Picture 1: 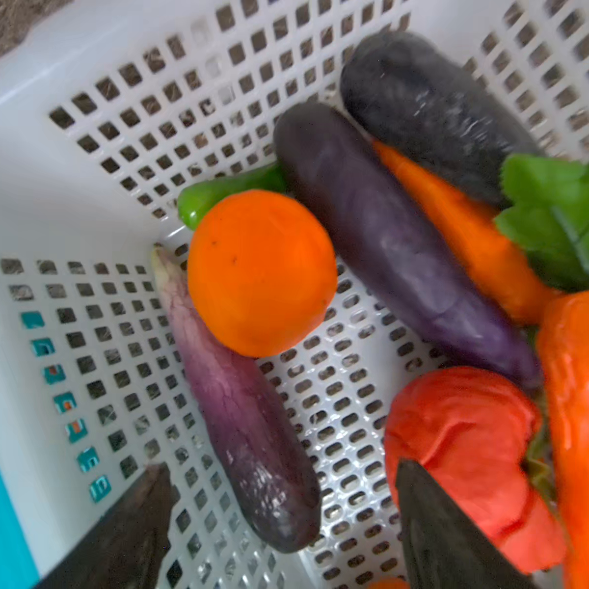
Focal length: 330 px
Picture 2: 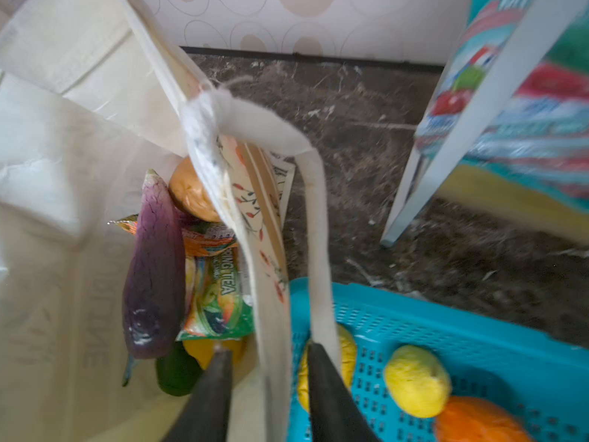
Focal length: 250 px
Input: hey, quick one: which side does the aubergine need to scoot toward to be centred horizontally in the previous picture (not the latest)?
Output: Left.
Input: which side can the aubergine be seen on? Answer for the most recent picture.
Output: Left.
